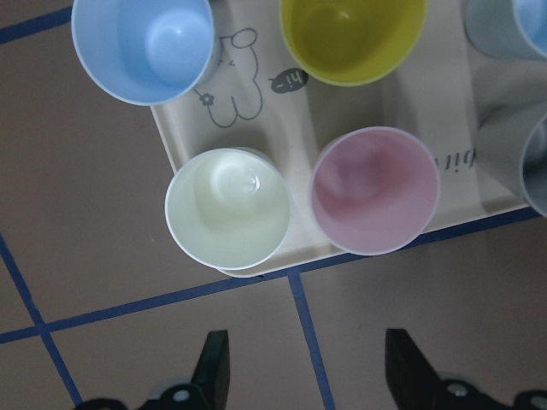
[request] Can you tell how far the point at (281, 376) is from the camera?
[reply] approximately 36.9 centimeters
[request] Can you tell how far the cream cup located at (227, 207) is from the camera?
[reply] approximately 32.2 centimeters
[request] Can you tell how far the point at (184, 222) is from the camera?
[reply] approximately 28.7 centimeters
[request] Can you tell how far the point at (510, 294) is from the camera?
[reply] approximately 34.1 centimeters
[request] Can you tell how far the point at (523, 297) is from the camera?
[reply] approximately 34.1 centimeters
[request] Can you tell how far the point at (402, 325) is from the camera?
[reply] approximately 35.2 centimeters
